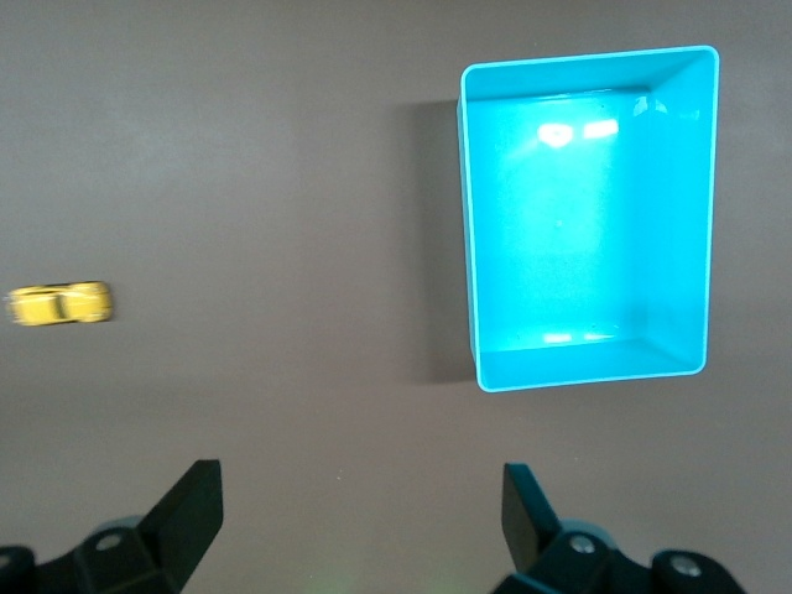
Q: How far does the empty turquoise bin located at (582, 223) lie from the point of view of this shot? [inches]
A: 22in
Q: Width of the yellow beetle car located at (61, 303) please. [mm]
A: 46mm
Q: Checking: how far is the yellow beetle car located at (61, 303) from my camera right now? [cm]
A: 56cm
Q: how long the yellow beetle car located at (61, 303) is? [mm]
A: 126mm
